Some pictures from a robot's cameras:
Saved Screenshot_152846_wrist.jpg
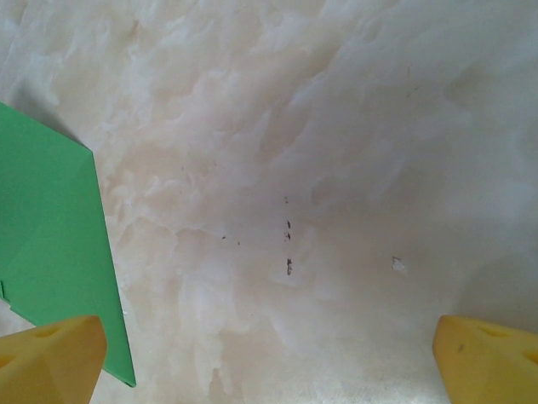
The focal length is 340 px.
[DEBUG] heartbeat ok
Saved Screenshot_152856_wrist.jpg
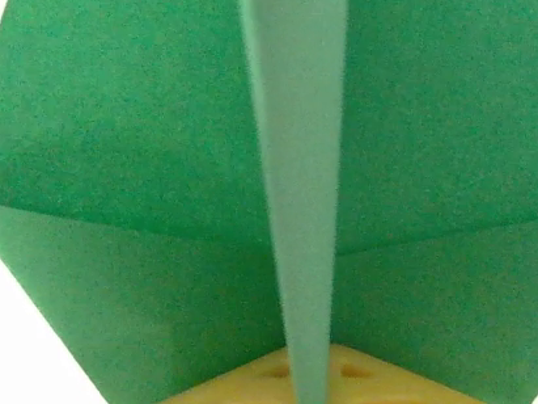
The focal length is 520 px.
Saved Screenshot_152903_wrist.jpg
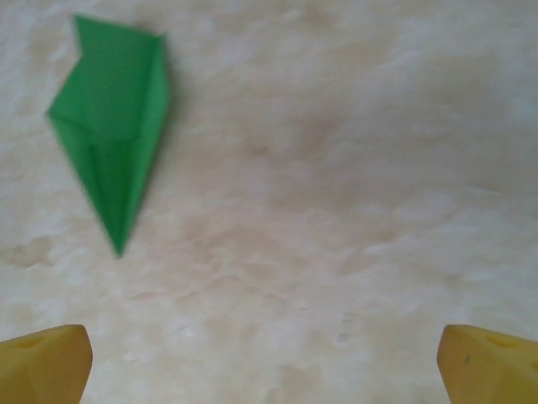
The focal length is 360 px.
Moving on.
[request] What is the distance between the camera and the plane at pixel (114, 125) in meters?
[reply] 0.292 m.
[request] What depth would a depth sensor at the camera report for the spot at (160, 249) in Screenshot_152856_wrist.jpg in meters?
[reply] 0.063 m.
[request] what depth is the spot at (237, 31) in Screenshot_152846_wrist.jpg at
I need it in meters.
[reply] 0.146 m.
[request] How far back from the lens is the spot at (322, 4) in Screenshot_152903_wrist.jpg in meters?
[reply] 0.317 m.
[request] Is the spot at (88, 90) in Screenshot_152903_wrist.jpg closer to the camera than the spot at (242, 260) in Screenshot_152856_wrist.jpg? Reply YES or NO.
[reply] NO.
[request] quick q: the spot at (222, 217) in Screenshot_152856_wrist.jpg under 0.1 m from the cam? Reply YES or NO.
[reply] YES.
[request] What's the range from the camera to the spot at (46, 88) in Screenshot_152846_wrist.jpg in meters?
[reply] 0.231 m.
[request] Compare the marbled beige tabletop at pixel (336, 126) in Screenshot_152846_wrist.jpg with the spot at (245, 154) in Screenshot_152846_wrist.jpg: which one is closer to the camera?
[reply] The marbled beige tabletop at pixel (336, 126) in Screenshot_152846_wrist.jpg.
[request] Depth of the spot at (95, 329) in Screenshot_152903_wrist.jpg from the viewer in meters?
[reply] 0.277 m.
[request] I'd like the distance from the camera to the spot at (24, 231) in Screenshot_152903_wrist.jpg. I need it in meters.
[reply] 0.313 m.
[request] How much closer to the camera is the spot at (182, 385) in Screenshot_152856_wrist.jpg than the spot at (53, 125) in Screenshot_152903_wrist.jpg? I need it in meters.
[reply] 0.214 m.
